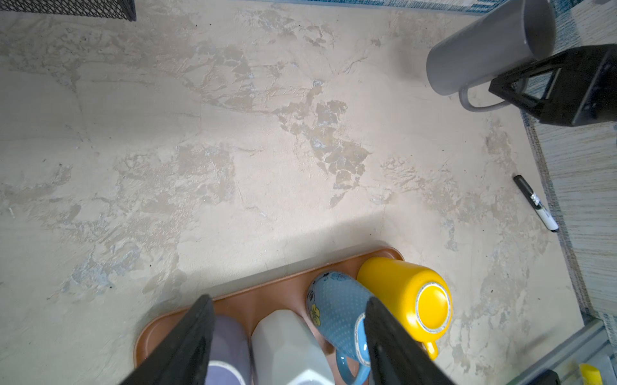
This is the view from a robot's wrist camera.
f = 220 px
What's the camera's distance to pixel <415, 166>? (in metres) about 0.402 m
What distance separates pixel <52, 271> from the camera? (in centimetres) about 24.0 cm
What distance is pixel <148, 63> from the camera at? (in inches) about 11.8 in
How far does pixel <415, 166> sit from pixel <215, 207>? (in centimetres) about 35.5 cm
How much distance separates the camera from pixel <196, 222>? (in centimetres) about 28.7 cm
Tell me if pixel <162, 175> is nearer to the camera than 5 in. no
